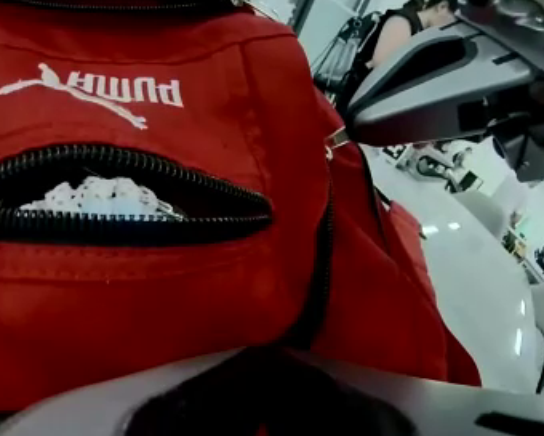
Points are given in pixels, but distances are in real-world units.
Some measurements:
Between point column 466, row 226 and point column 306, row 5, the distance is 11.4 ft.
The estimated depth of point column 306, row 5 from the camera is 8.6 ft.
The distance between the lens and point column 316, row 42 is 10.0 ft.
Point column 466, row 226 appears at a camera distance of 1.9 ft.
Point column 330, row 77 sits 3.2 ft from the camera.
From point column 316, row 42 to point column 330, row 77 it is 9.3 ft.
